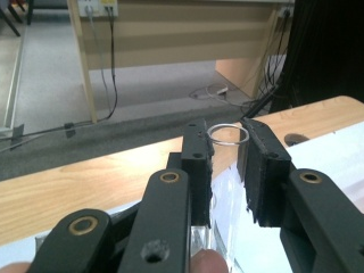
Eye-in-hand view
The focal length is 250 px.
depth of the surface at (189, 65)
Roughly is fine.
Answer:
approximately 238cm
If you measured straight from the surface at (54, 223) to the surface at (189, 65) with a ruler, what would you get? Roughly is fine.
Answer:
approximately 227cm
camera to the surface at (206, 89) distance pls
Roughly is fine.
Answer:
approximately 199cm
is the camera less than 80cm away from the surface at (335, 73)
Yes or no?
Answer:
no
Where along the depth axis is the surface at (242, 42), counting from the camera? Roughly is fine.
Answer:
approximately 161cm
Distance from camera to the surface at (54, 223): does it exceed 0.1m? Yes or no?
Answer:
yes
